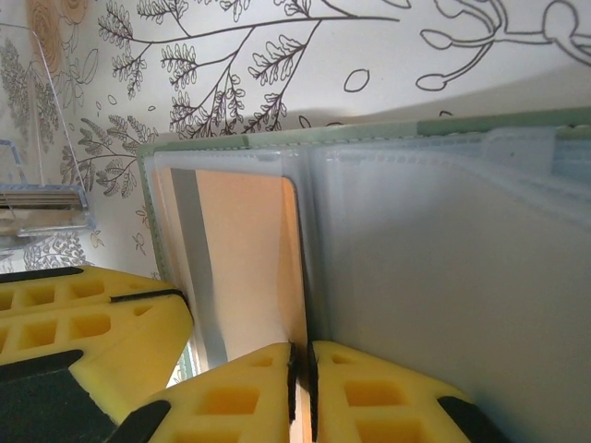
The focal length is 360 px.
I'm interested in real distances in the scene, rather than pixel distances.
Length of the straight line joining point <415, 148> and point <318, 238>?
~3.1 cm
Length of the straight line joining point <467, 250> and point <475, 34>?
~3.7 cm
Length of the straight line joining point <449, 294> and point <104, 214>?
~16.1 cm
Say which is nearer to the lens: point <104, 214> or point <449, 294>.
Point <449, 294> is closer.
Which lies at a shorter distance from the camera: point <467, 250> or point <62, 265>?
Point <467, 250> is closest.
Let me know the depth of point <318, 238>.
Its depth is about 8.6 cm.
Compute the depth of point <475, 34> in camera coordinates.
About 6.0 cm from the camera.
